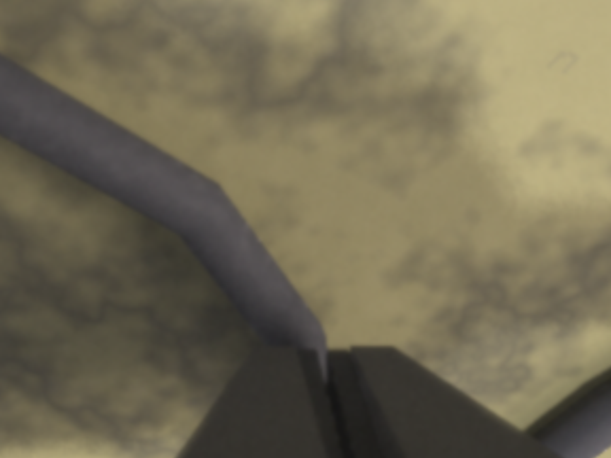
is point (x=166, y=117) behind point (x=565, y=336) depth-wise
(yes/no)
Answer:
no
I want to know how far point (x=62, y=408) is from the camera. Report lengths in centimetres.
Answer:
11.0 centimetres
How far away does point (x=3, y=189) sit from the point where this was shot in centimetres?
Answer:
9.0 centimetres
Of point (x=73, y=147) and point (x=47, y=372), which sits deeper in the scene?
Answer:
point (x=47, y=372)
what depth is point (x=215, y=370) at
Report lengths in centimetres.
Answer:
10.9 centimetres
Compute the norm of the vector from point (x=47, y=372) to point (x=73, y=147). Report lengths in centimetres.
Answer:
3.7 centimetres
